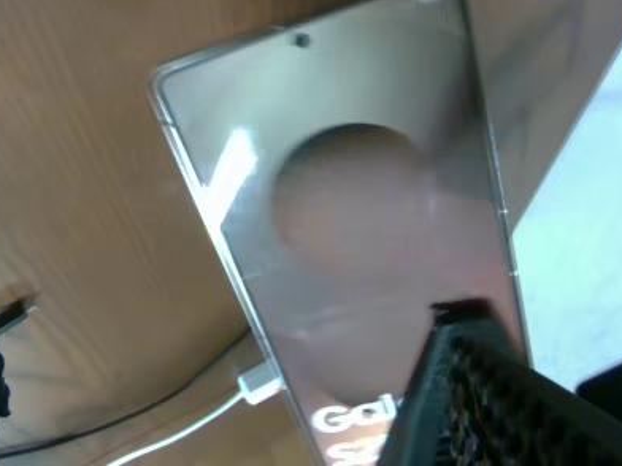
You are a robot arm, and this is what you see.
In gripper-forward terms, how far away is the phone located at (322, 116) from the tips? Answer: ~4.8 centimeters
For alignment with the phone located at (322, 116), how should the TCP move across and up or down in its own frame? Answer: 2.1 centimeters right / 3.2 centimeters up
